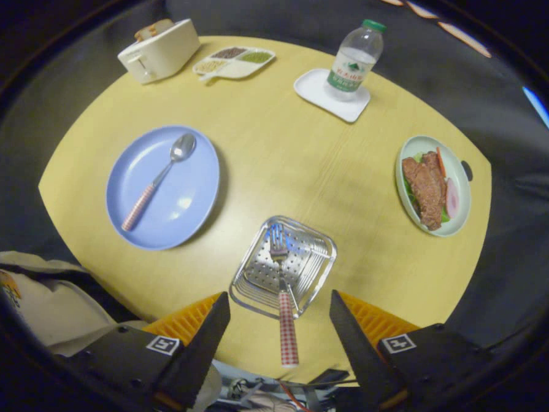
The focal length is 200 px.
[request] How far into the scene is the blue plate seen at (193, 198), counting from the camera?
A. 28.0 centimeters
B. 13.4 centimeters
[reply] A
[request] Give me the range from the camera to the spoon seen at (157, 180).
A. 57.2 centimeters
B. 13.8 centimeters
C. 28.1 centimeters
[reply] C
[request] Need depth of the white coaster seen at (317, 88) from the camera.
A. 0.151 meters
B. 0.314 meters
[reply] B
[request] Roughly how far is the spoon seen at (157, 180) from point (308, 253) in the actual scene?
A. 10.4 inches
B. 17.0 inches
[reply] A
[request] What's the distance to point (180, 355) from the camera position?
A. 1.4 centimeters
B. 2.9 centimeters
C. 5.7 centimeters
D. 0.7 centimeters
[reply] C
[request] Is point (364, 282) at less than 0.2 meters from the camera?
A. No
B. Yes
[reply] A
